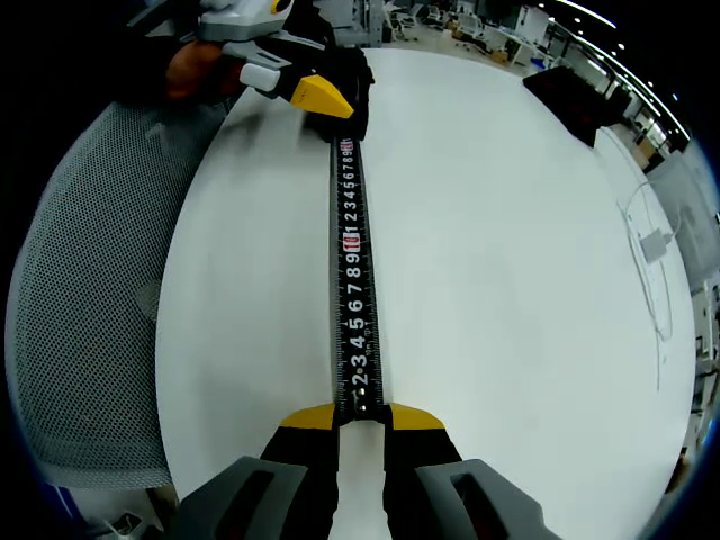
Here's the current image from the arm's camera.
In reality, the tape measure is 0.9in wide.
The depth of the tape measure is 4.4in.
